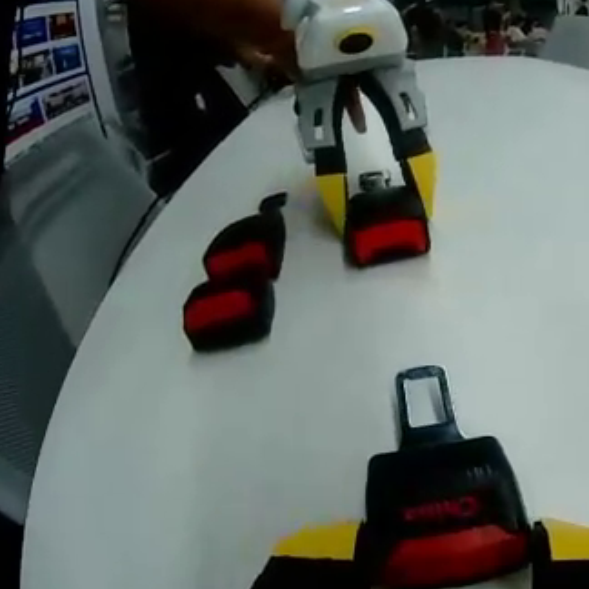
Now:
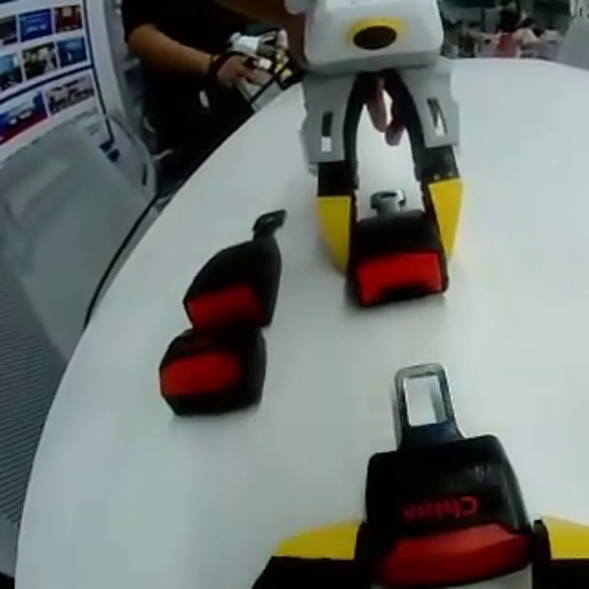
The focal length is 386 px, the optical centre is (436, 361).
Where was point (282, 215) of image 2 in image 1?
[284, 196]
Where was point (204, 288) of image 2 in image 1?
[220, 248]
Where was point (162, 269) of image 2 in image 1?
[174, 247]
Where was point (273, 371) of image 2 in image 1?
[281, 313]
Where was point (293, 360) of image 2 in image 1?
[298, 303]
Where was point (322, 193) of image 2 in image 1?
[319, 173]
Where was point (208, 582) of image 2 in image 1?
[217, 479]
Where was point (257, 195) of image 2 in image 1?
[259, 182]
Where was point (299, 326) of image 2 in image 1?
[302, 278]
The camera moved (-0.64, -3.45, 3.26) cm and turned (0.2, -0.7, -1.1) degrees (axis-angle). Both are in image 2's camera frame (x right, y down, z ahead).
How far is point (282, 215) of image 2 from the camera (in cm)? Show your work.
Same point in image 1: (284, 196)
Lens distortion: too large to triangulate
Estimated depth ≈ 29.1 cm
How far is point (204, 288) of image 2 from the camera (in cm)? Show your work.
Same point in image 1: (220, 248)
Lens distortion: too large to triangulate
Estimated depth ≈ 18.0 cm
